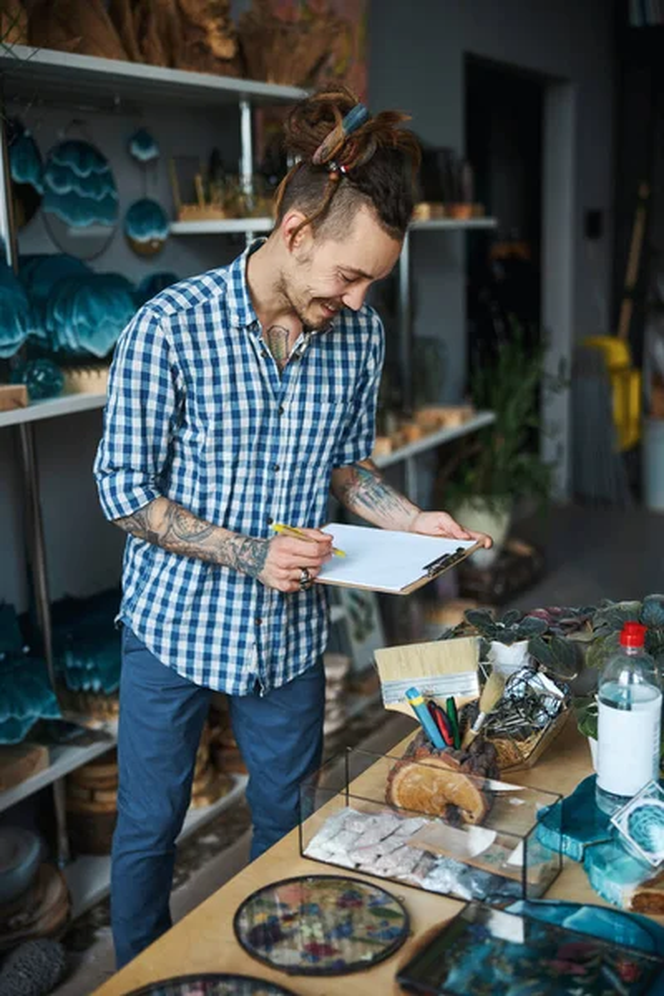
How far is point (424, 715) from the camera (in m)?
1.537
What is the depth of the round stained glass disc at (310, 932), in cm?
121.6
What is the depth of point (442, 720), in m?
1.543
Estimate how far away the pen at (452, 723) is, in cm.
155.3
